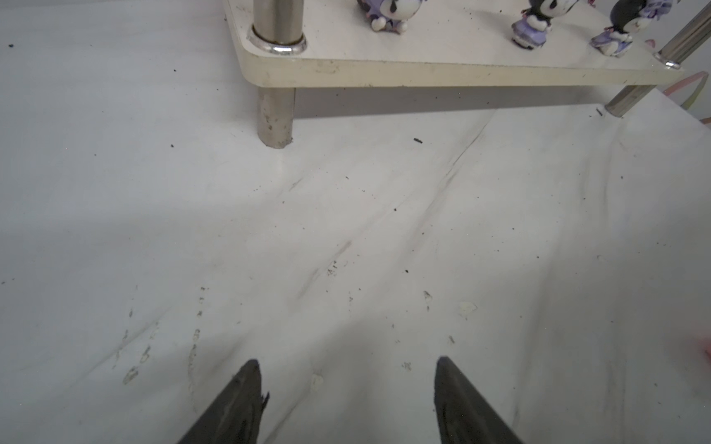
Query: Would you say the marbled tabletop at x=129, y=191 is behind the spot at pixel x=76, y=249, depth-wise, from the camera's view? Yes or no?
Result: yes
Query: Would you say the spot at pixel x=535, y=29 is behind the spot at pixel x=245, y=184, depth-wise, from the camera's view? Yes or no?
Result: yes
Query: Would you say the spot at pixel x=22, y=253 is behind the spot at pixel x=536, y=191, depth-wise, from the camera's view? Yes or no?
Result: no
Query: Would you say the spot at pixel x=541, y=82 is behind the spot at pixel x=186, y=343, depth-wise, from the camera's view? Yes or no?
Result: yes
